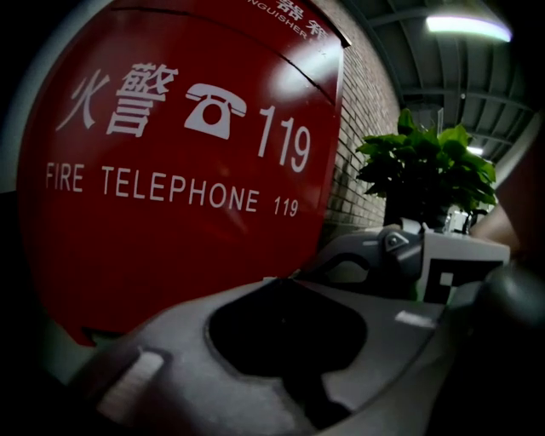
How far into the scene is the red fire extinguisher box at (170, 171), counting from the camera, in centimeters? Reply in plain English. The depth of the red fire extinguisher box at (170, 171) is 6.9 centimeters.
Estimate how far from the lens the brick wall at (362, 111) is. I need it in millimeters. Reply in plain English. The brick wall at (362, 111) is at a depth of 538 millimeters.
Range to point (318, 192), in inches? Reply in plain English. The depth of point (318, 192) is 6.2 inches.
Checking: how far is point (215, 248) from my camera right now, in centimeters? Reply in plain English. The camera is separated from point (215, 248) by 10.0 centimeters.
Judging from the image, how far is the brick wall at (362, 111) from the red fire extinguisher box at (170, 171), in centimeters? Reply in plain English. Between the brick wall at (362, 111) and the red fire extinguisher box at (170, 171), the distance is 93.8 centimeters.
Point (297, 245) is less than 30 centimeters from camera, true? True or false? True
